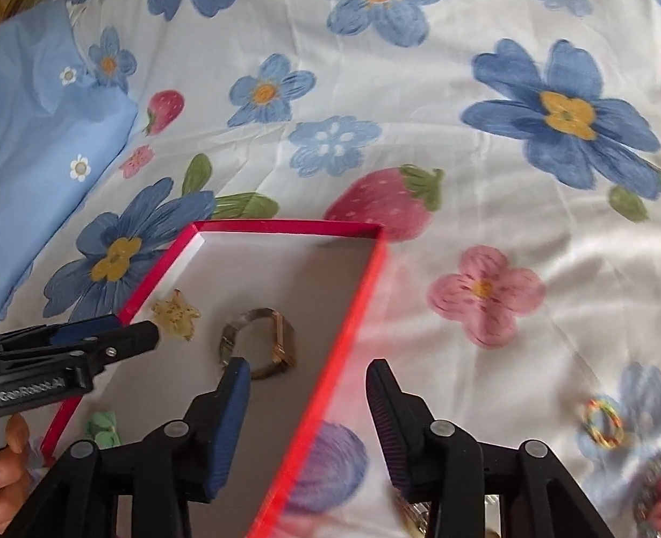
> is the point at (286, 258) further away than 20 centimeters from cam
Yes.
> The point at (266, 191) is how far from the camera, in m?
0.38
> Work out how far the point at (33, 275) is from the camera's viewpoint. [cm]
39
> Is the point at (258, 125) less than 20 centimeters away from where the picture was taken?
No.
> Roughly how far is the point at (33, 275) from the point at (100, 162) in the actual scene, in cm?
26
